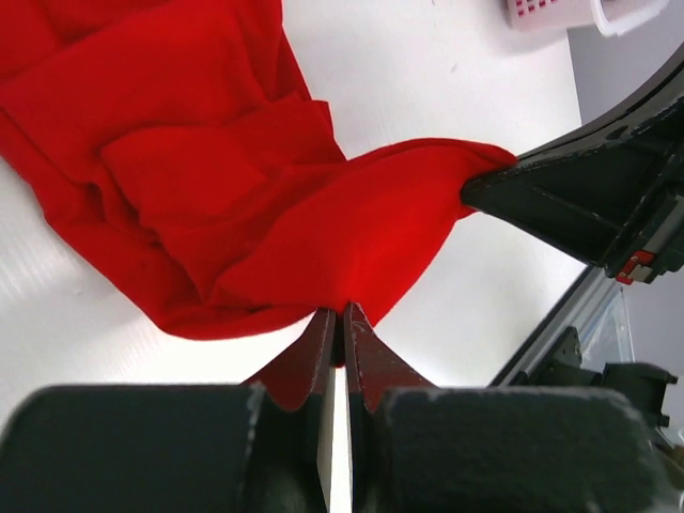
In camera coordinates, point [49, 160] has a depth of 22 centimetres.
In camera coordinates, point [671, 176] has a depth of 17 centimetres.
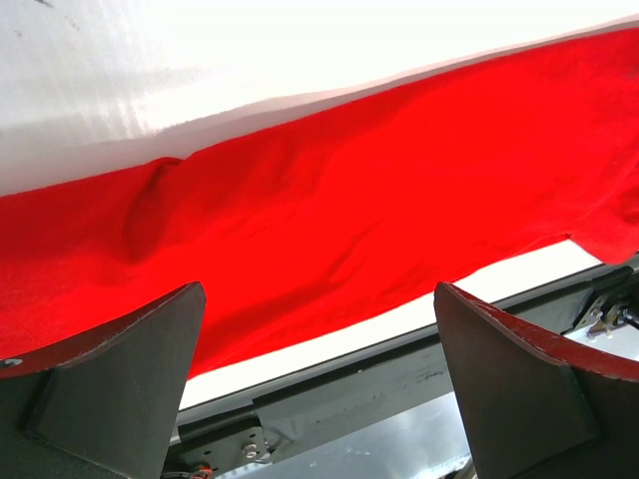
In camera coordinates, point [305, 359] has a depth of 32 centimetres.
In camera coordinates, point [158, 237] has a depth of 17 centimetres.
